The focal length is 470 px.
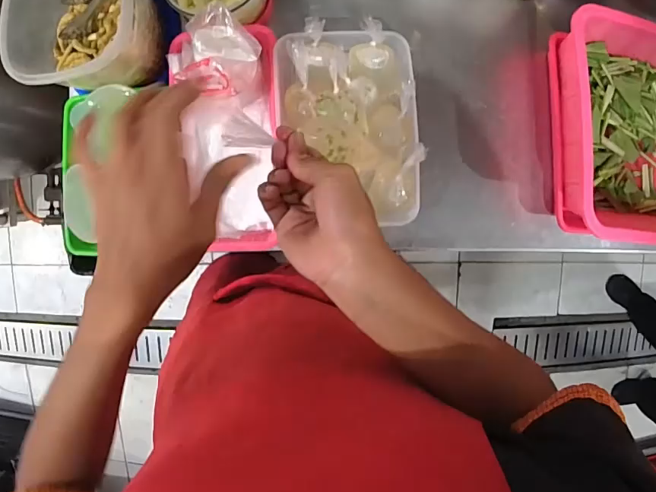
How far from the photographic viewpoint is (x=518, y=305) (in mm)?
1577

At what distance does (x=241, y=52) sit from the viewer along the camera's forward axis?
0.48 meters

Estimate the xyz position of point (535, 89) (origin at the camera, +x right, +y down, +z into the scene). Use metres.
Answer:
(0.314, -0.228, 0.614)

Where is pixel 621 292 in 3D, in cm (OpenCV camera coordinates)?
(116.7, 15.9, 156.8)

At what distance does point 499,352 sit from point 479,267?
1264 millimetres

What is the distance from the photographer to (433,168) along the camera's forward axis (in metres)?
0.62

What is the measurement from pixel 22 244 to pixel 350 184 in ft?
5.50

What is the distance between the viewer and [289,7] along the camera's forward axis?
601 mm

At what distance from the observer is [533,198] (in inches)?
25.02

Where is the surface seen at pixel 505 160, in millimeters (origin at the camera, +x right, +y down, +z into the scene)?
(255, -122, 625)

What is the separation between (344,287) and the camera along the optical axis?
32.9 centimetres

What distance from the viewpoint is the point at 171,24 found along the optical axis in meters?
0.56

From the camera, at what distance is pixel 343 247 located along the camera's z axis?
12.64 inches

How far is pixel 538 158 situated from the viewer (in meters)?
0.63
